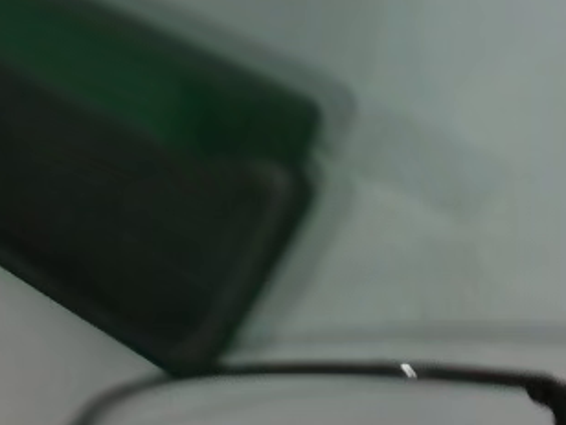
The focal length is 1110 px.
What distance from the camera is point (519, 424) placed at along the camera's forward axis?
10.71 inches

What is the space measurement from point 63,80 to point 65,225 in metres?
0.091

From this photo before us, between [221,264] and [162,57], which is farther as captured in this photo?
[221,264]

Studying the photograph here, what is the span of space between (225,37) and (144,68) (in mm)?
104

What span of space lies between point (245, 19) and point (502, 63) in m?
0.079

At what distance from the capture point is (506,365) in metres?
0.276

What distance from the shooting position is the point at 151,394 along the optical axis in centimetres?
30.4

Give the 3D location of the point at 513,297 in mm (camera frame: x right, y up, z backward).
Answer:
(58, -21, -281)

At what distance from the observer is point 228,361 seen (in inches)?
11.77

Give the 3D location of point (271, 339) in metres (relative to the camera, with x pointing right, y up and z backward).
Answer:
(-0.003, -0.034, -0.298)

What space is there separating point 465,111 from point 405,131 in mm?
17

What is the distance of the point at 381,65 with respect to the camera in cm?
31.4

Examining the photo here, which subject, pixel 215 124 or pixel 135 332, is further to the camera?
pixel 135 332

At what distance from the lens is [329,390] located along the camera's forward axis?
0.290 meters

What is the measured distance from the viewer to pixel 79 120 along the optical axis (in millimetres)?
325

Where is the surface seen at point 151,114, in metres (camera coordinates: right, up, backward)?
(-0.027, 0.020, -0.227)

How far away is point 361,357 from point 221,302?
40 millimetres

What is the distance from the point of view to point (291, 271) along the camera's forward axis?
0.991 feet

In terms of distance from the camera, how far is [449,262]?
11.37 inches

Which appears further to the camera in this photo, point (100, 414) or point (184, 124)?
point (100, 414)

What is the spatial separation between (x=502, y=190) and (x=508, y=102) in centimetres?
2.5
